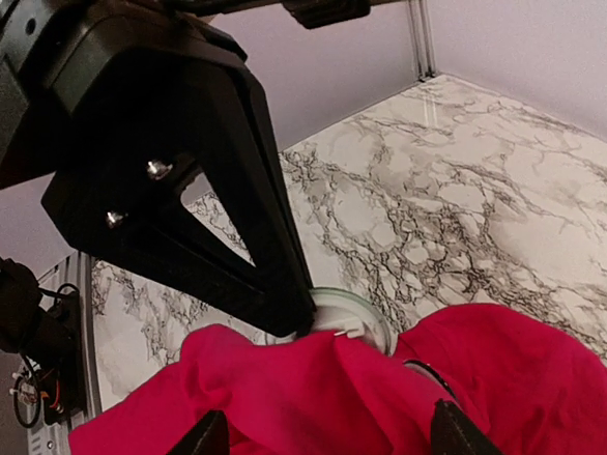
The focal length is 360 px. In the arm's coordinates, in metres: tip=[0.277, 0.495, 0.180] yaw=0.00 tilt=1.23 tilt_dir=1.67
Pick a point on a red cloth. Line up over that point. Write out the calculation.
Red cloth: pixel (329, 417)
Where the gripper would land: (340, 439)
Error right in the picture ≈ -0.002 m
Error up in the picture ≈ 0.006 m
Picture right, in the arm's axes = (cos(yaw), sin(yaw)) = (cos(0.00), sin(0.00)) = (1.000, 0.000)
Picture up, in the arm's axes = (-sin(yaw), cos(yaw)) = (0.000, 1.000)
Move = error right * picture right + error up * picture up = -0.002 * (1.000, 0.000) + 0.006 * (0.000, 1.000) = (-0.002, 0.006) m
Target = tip + move = (0.277, 0.495) + (-0.002, 0.006) = (0.275, 0.501) m
Length of the move = sqrt((-0.002)^2 + 0.006^2) = 0.006 m
Lined up to begin with (within 0.02 m)? 0.006 < 0.02, so yes
